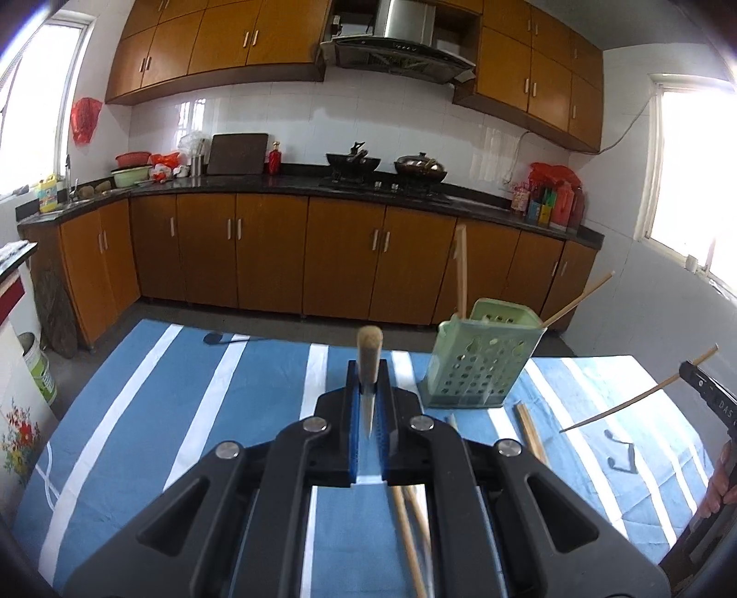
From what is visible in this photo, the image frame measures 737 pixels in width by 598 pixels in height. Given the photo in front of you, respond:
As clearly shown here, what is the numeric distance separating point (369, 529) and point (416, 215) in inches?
52.53

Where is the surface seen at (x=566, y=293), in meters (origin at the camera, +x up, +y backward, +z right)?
(0.050, -1.615, 1.375)

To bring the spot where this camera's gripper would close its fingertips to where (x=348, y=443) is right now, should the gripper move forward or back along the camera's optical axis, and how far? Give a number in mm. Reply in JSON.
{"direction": "back", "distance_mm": 57}

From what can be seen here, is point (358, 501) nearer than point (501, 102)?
Yes

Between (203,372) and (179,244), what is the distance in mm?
1336

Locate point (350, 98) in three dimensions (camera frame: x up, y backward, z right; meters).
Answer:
(1.321, -1.508, -0.112)

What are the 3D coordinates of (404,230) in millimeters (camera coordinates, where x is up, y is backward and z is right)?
(353, -1385, 184)

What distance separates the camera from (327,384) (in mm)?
375

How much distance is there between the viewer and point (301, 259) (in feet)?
4.65

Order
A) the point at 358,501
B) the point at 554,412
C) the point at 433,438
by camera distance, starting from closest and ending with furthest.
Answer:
1. the point at 433,438
2. the point at 358,501
3. the point at 554,412

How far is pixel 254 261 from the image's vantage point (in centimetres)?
140.2

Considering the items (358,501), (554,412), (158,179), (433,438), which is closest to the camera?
(433,438)

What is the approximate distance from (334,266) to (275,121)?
3.650ft

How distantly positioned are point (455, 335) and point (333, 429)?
252 millimetres

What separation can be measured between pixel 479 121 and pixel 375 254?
1282 mm

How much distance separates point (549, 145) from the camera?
1.66 m

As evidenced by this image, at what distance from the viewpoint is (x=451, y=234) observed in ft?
4.61

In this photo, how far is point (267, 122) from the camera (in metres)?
1.53

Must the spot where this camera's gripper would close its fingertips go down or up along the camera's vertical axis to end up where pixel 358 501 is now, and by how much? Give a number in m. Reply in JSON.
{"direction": "down", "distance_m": 0.165}

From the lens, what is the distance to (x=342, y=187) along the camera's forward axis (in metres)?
1.37

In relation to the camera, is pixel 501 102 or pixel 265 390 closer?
pixel 265 390

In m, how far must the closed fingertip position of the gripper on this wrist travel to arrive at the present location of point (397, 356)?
0.33

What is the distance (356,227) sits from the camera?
1.36 meters

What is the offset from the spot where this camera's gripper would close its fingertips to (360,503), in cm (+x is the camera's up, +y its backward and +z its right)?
(-16.7, -9.7, -0.7)

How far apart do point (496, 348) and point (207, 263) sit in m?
1.52

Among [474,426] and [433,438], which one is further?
[474,426]

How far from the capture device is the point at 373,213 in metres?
1.33
